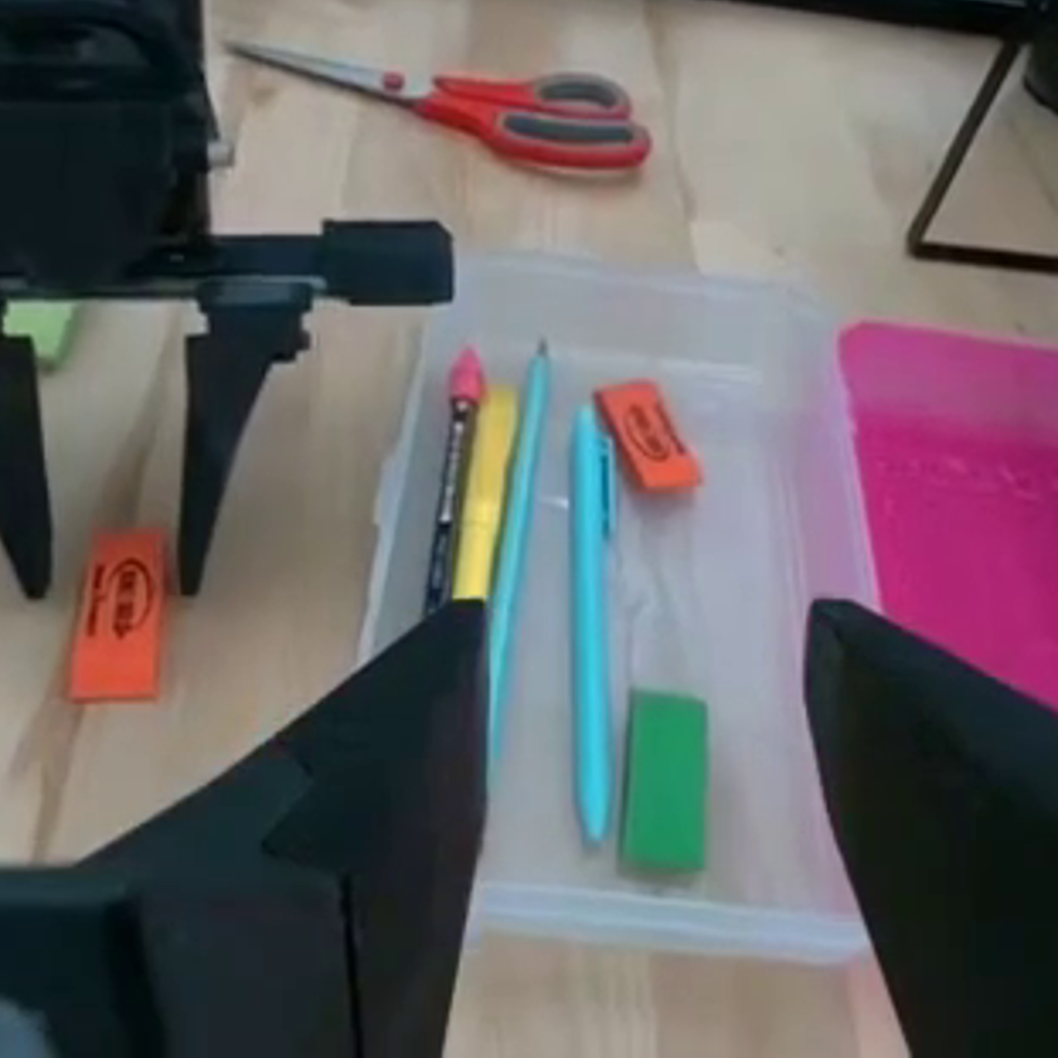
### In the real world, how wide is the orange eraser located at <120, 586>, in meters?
It's about 0.023 meters across.

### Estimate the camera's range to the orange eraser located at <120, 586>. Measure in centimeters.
I'd say 29.8 centimeters.

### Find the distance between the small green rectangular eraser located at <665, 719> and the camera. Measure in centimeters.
About 29.0 centimeters from the camera.

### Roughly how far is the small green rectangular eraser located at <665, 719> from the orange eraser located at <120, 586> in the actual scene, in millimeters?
Best guess: 151 millimeters.

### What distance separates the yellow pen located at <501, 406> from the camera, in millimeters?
355 millimeters.

